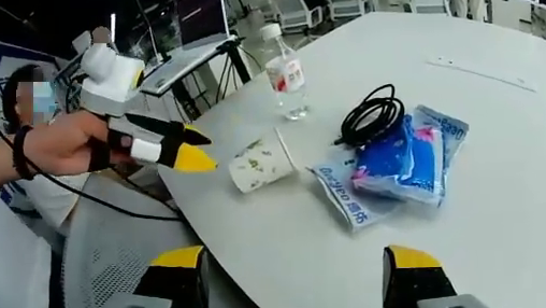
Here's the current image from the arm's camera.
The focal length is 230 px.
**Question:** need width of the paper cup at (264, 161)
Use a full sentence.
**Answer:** The width across the paper cup at (264, 161) works out to 5.4 cm.

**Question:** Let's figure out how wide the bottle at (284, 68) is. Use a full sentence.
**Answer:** The breadth of the bottle at (284, 68) is about 5.5 cm.

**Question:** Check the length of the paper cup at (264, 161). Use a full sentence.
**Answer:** The true length of the paper cup at (264, 161), not its pixel size, is 8.0 cm.

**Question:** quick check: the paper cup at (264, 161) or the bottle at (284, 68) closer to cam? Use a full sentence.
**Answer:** Comparing the paper cup at (264, 161) with the bottle at (284, 68), the nearer to the camera is the paper cup.

